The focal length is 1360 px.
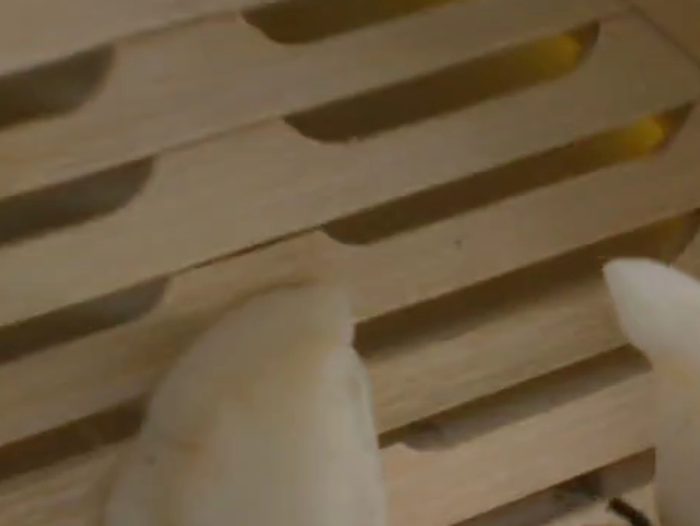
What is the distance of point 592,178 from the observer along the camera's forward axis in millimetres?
179

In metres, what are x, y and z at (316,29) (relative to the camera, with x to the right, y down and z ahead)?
(-0.004, -0.029, 0.171)

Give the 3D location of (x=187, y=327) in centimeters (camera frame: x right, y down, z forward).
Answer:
(-2.0, 0.8, 16.3)

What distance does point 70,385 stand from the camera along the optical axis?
159 mm

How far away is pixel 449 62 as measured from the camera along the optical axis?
0.175 m

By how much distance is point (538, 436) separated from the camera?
174 mm

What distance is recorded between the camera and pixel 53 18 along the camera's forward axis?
0.525ft

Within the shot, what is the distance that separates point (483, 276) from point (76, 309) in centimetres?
5.2

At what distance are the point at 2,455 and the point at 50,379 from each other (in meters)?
0.011

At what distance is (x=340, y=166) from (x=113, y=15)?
3.3cm

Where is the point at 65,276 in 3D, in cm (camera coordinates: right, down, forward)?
(-3.4, 0.2, 15.9)

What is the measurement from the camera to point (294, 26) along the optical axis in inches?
6.71

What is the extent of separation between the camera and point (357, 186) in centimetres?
17.1

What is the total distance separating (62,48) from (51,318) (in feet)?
0.105

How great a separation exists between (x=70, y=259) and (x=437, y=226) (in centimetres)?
4.7

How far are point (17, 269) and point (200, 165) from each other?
0.084ft

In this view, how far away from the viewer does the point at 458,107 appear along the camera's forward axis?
6.92 inches

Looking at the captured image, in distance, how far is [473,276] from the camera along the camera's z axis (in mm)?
174
